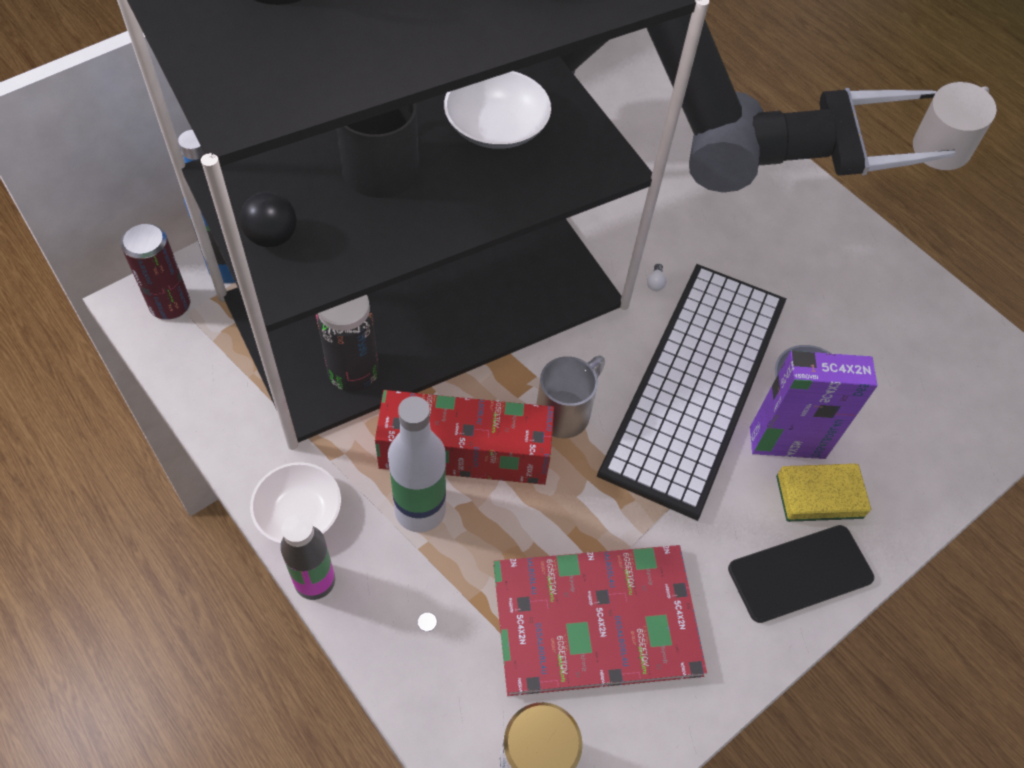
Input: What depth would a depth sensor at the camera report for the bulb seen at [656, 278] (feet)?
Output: The bulb seen at [656, 278] is at a depth of 4.3 ft.
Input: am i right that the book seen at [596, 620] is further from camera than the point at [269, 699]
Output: no
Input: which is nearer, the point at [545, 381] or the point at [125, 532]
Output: Looking at the point at [545, 381] and the point at [125, 532], the camera sits closer to the point at [545, 381].
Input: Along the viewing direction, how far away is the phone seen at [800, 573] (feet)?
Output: Relative to the camera, the phone seen at [800, 573] sits at a depth of 3.7 ft.
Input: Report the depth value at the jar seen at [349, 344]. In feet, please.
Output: The distance from the camera to the jar seen at [349, 344] is 3.7 ft.
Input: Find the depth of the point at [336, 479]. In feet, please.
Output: The point at [336, 479] is at a depth of 3.8 ft.
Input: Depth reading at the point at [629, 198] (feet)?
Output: The z-distance from the camera to the point at [629, 198] is 4.7 ft.
